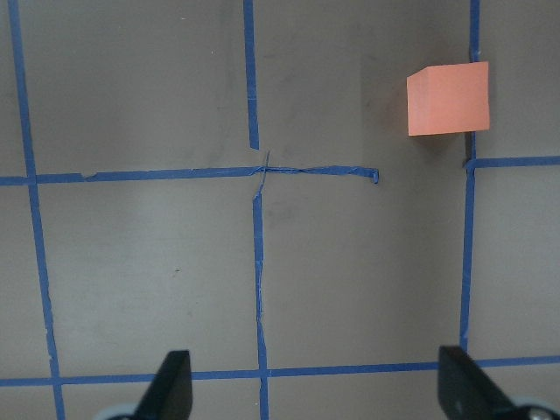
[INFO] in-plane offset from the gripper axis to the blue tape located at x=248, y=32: Left by 5.0 cm, up by 21.5 cm.
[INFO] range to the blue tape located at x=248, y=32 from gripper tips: 36.0 cm.
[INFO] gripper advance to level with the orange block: 23.5 cm.
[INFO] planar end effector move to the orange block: Right by 14.1 cm, up by 14.2 cm.
